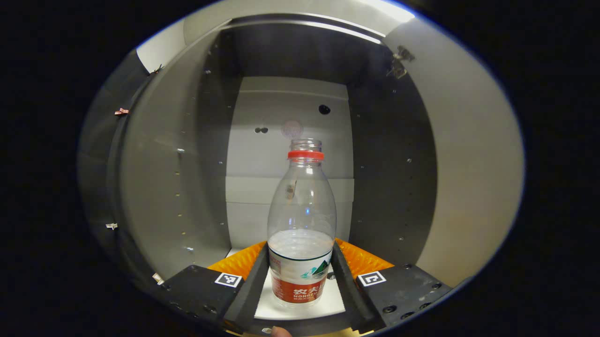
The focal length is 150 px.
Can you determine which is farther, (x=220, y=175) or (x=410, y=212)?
(x=220, y=175)

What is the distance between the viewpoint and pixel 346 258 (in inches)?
3.76

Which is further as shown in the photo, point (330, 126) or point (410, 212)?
point (330, 126)

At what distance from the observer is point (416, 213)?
17.9 centimetres

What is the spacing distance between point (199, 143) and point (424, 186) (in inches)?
14.82

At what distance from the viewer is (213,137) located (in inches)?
10.51

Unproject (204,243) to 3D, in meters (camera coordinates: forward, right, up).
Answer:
(0.204, -0.174, -0.153)

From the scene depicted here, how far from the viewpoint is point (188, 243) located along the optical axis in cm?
15.3

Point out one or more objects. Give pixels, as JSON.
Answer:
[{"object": "grey cabinet", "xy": [159, 178]}, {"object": "clear plastic bottle", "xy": [302, 206]}, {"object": "white cabinet floor", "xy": [267, 306]}]

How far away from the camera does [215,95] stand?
23.7 cm

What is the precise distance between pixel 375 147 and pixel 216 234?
0.425 meters

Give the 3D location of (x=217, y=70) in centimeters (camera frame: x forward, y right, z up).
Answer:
(20.5, -16.6, 23.0)

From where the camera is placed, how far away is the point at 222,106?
0.292m

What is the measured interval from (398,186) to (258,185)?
32.0 centimetres

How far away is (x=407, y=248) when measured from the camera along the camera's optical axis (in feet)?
0.572

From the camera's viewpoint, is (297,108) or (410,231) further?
(297,108)

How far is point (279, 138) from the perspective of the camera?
39.3 centimetres

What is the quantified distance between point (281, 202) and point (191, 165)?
18.0 cm
